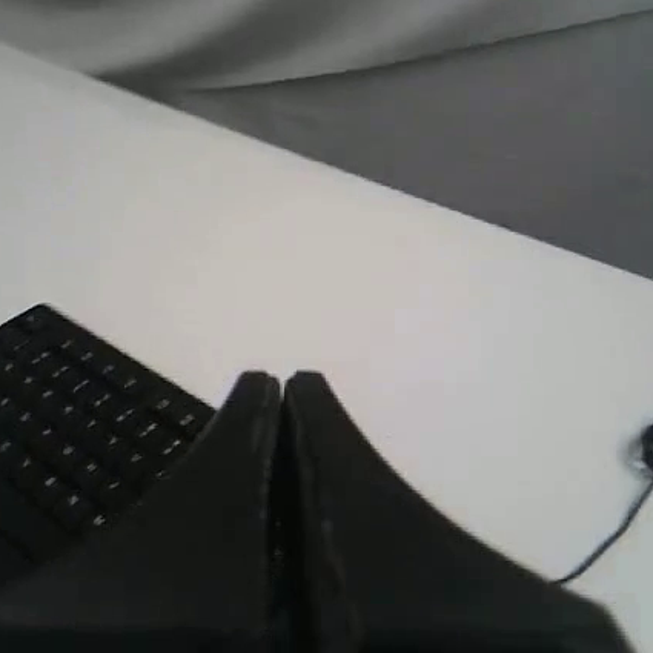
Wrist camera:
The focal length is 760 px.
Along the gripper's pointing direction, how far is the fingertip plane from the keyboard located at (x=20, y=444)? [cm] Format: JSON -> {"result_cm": 24.9}
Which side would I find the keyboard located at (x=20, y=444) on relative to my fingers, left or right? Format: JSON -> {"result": "left"}
